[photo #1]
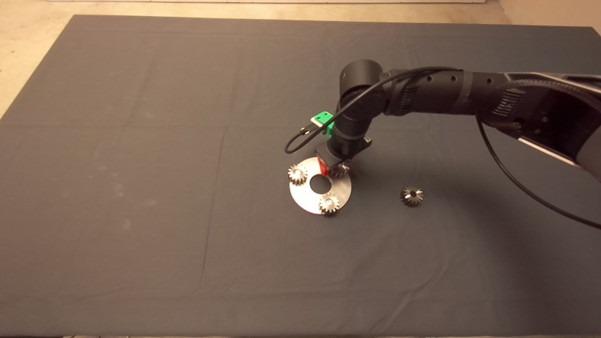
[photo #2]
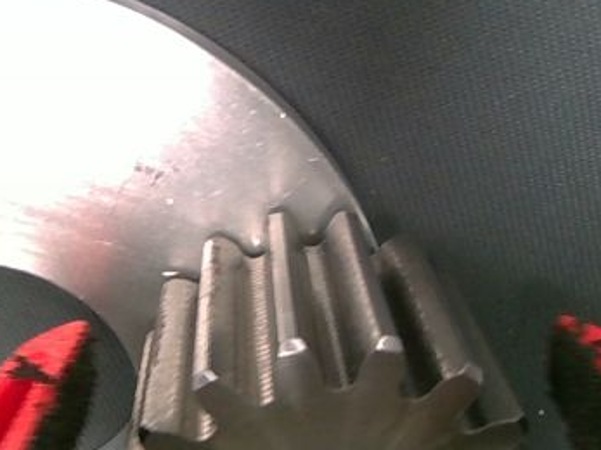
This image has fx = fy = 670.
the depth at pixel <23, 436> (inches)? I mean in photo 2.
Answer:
2.8 inches
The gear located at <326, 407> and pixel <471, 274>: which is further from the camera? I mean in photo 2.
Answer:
Pixel <471, 274>
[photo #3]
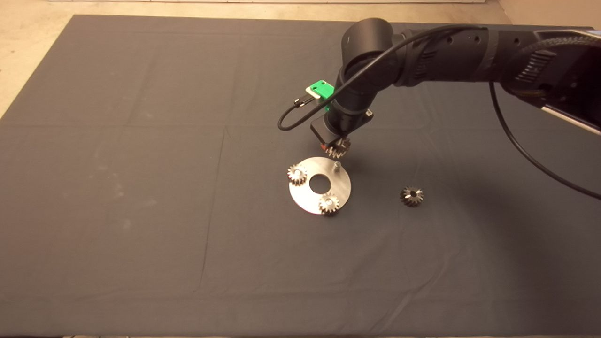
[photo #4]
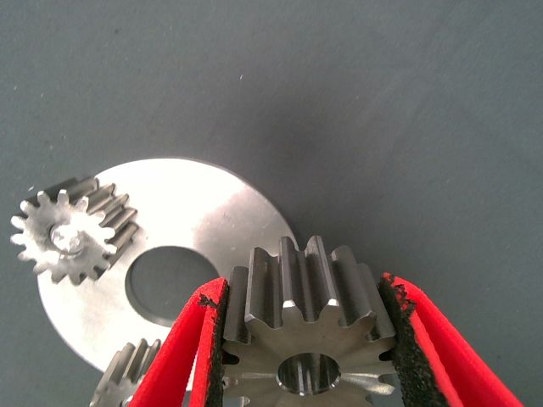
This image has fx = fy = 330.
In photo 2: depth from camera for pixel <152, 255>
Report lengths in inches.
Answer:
4.0 inches
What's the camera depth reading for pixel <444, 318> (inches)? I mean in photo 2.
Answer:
3.4 inches
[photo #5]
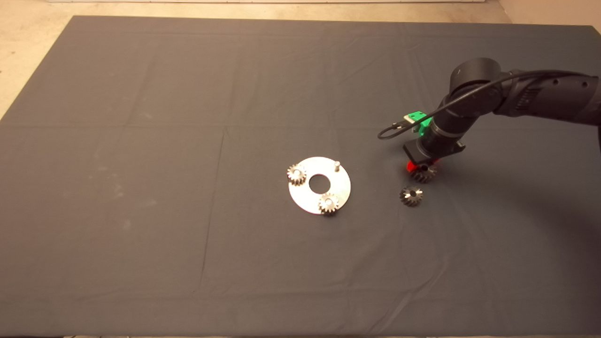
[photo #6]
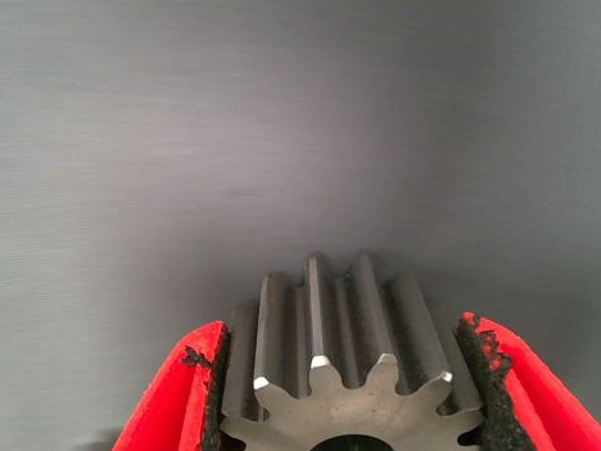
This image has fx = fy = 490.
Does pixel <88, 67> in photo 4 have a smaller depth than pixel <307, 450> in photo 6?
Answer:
No
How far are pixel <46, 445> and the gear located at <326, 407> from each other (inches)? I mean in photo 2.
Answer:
1.3 inches
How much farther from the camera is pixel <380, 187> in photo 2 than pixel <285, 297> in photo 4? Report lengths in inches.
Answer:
1.2 inches
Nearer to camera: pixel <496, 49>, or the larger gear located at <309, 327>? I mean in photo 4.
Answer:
The larger gear located at <309, 327>
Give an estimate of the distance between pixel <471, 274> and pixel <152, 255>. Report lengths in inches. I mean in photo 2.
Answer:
2.1 inches
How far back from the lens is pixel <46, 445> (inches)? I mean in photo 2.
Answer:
3.0 inches
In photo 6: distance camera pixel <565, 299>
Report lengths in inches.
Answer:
4.5 inches
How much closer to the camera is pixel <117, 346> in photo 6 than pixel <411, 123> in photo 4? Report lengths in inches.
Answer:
2.4 inches
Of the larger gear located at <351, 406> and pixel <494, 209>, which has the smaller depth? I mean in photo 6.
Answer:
The larger gear located at <351, 406>
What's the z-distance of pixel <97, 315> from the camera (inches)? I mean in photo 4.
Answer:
6.8 inches
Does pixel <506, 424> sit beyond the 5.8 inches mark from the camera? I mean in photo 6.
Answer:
No
